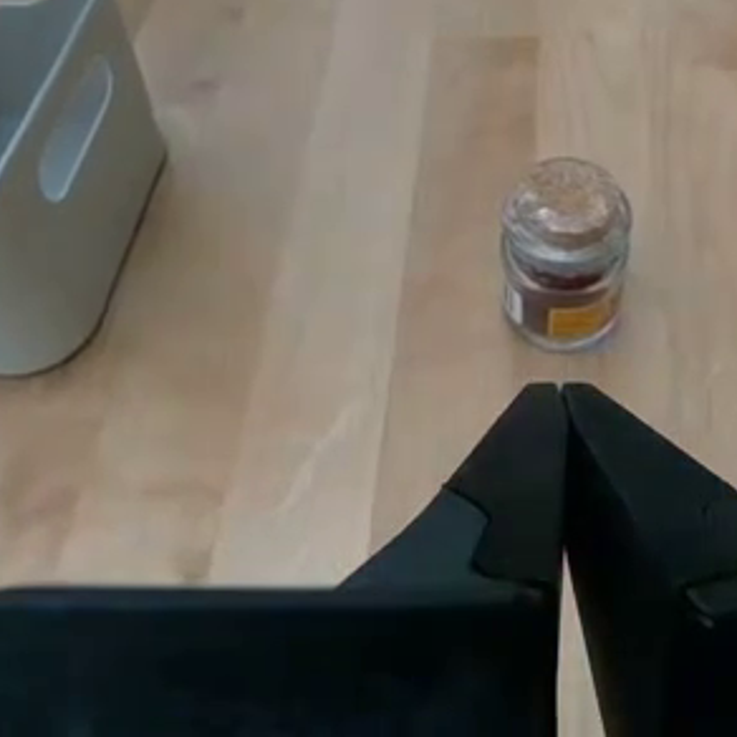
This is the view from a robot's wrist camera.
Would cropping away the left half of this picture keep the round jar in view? yes
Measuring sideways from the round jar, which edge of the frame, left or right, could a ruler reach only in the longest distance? left
